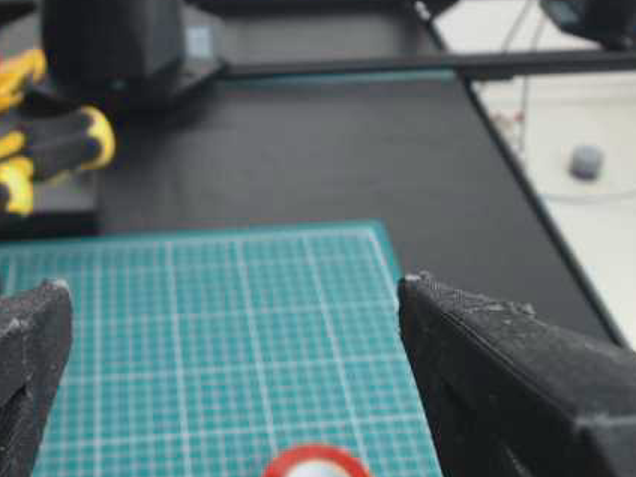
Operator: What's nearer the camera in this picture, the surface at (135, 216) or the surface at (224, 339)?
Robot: surface at (224, 339)
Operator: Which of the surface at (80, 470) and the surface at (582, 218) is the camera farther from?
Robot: surface at (582, 218)
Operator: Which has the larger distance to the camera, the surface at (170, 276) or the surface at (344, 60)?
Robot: surface at (344, 60)
